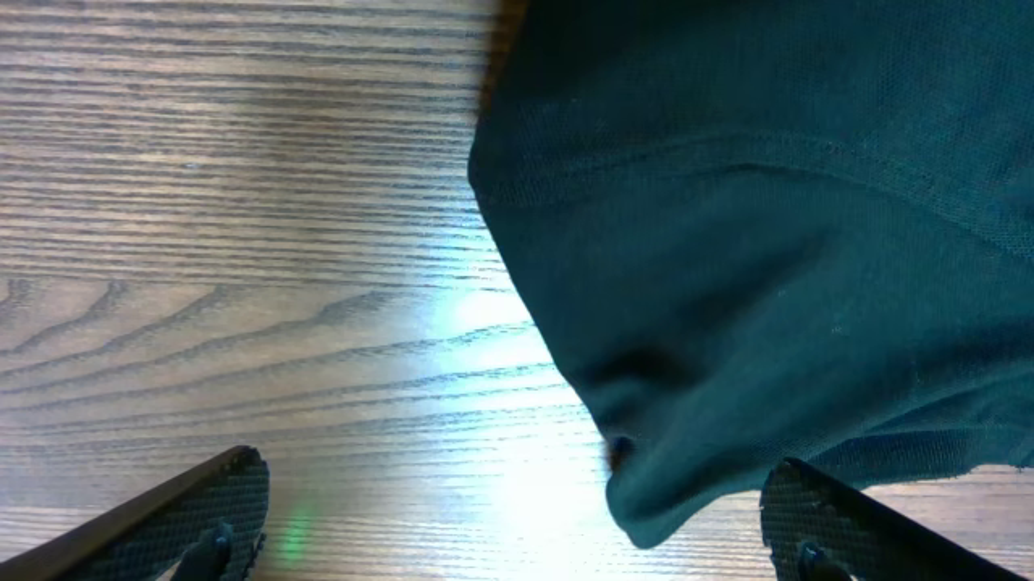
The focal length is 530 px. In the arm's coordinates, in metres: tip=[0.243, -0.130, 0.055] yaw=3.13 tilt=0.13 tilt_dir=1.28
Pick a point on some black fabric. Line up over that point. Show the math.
Black fabric: pixel (752, 160)
Where the gripper would land: (524, 289)
Gap right in the image ≈ 0.053 m
Gap up in the image ≈ 0.040 m
Image right, in the arm's axes = (cos(yaw), sin(yaw)) = (cos(3.13), sin(3.13)) = (-1.000, 0.012)
Image up, in the arm's axes = (-sin(yaw), cos(yaw)) = (-0.012, -1.000)
Move = gap right × image right + gap up × image up = 0.053 × (-1.000, 0.012) + 0.040 × (-0.012, -1.000) = (-0.053, -0.039) m
New position = tip + move = (0.243, -0.130) + (-0.053, -0.039) = (0.190, -0.169) m
Length of the move = √((-0.053)² + (-0.039)²) = 0.066 m
Lined up before moving (within 0.02 m)? 0.066 ≥ 0.02, so no
